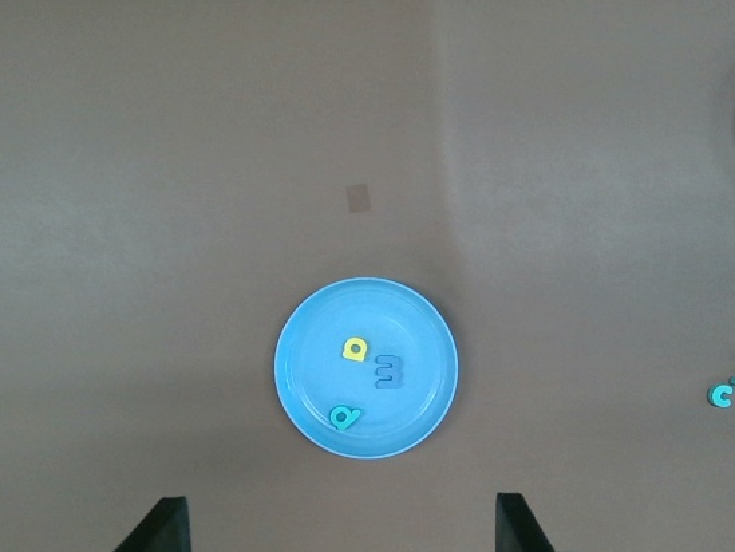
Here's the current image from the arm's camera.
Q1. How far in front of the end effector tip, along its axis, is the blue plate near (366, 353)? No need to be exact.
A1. About 0.41 m

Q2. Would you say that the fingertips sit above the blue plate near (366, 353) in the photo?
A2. No

